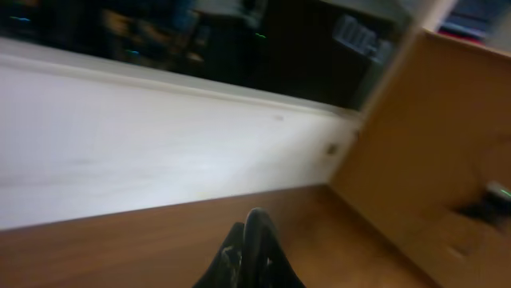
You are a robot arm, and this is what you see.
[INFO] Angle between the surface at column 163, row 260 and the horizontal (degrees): 0°
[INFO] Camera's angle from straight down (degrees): 66°
